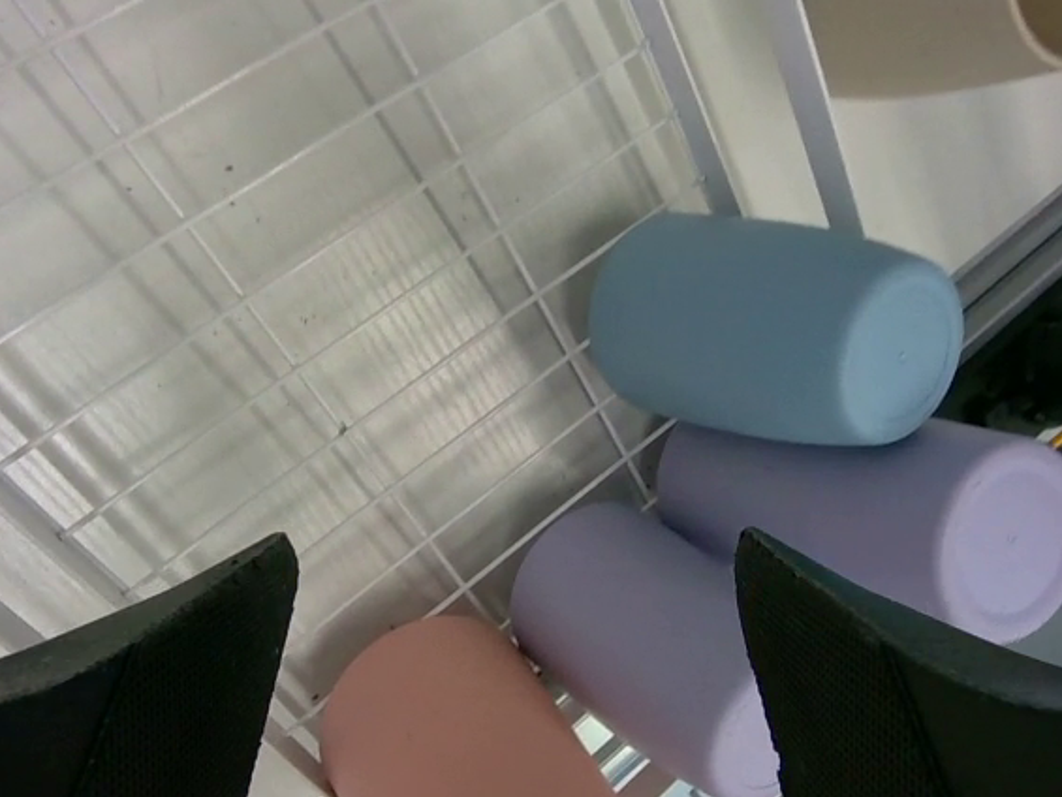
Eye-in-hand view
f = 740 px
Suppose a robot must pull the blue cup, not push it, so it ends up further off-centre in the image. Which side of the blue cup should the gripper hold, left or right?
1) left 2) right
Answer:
2)
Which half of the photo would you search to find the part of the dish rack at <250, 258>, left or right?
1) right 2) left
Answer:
2)
